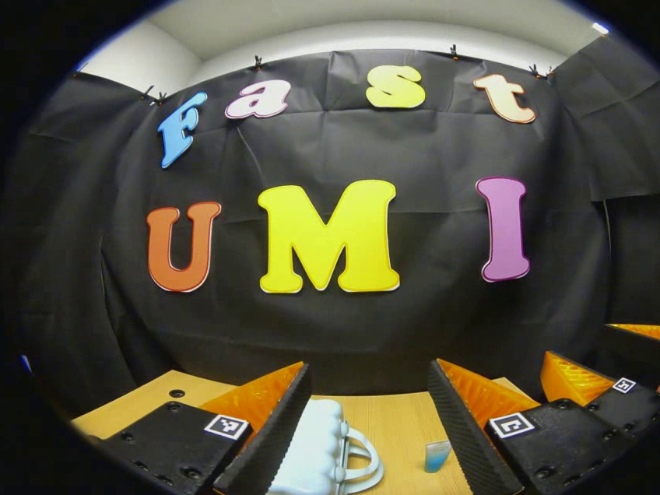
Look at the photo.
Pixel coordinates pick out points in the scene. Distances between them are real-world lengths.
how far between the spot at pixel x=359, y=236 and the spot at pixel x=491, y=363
471 millimetres
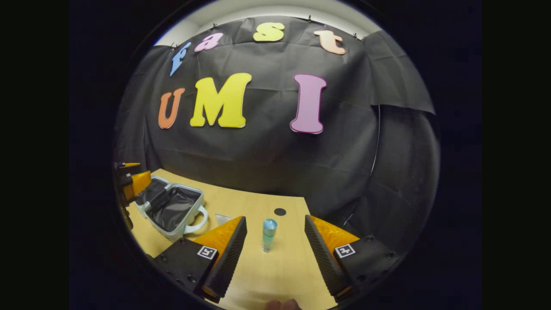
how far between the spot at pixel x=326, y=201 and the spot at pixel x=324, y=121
530 millimetres
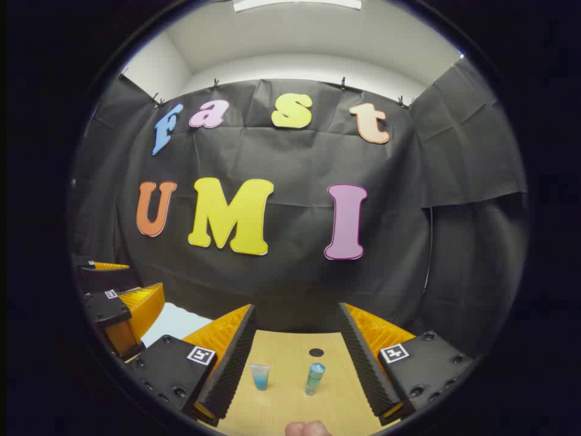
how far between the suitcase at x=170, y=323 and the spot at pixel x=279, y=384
564 millimetres
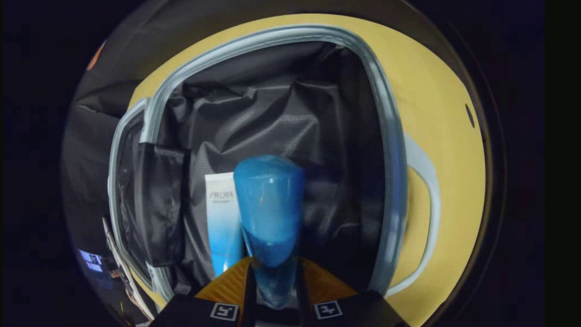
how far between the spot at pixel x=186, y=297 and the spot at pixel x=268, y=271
57 millimetres
